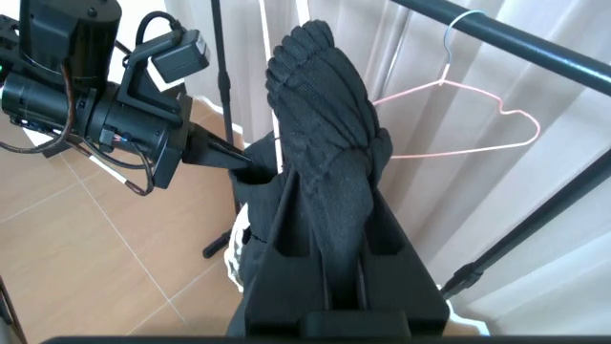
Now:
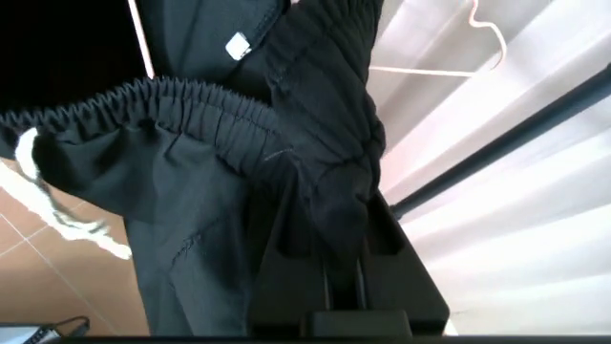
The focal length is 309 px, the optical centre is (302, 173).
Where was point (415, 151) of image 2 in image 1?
[502, 209]
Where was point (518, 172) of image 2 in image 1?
out of view
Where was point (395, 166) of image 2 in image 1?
[484, 225]
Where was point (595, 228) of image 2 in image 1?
out of view
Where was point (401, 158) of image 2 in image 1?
[488, 217]
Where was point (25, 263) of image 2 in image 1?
[167, 321]
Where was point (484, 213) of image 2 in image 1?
[598, 272]
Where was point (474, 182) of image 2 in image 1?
[576, 238]
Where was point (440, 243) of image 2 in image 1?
[553, 307]
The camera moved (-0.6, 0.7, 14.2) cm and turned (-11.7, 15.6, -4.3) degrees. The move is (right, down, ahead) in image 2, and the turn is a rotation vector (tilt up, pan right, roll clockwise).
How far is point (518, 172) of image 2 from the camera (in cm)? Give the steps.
In image 1: out of view, so can't triangulate
Depth by eye ≈ 76.9 cm
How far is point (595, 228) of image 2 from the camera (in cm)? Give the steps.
In image 1: out of view, so can't triangulate
Depth by eye ≈ 72.2 cm
